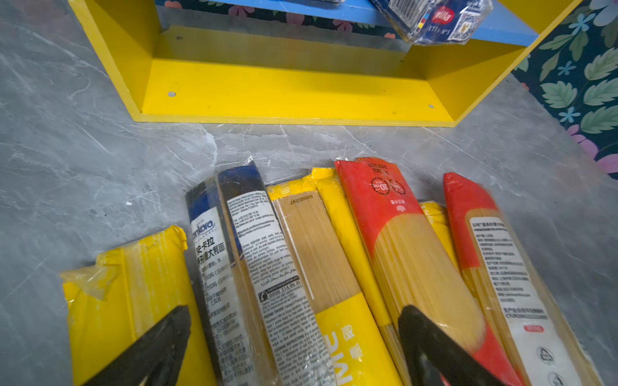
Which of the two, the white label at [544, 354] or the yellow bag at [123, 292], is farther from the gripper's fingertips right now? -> The white label
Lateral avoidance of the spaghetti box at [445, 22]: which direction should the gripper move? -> Left
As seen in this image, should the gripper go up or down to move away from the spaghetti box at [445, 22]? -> Down
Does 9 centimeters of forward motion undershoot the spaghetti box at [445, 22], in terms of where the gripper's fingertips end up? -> Yes
